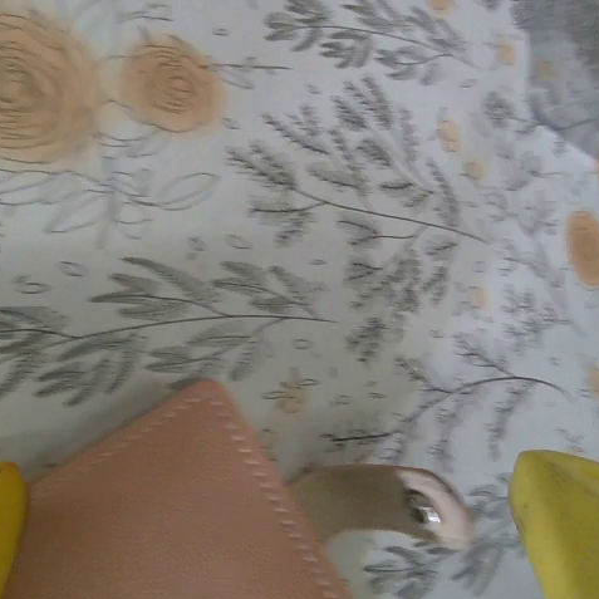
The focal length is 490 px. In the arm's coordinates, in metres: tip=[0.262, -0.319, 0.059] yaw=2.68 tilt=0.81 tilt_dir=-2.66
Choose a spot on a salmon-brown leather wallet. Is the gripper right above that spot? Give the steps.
Salmon-brown leather wallet: at (175, 509)
Where the gripper would land: (216, 467)
Gap right in the image ≈ -0.009 m
Gap up in the image ≈ -0.008 m
Image right, in the arm's axes = (cos(yaw), sin(yaw)) = (cos(2.68), sin(2.68)) = (-0.895, 0.445)
Image up, in the arm's axes = (-sin(yaw), cos(yaw)) = (-0.445, -0.895)
Move = gap right * image right + gap up * image up = -0.009 * (-0.895, 0.445) + (-0.008) * (-0.445, -0.895) = (0.012, 0.003) m
New position = tip + move = (0.262, -0.319) + (0.012, 0.003) = (0.274, -0.316) m
Distance to move = sqrt(0.012^2 + 0.003^2) = 0.012 m
Lined up (within 0.02 m)? 0.012 < 0.02, so yes
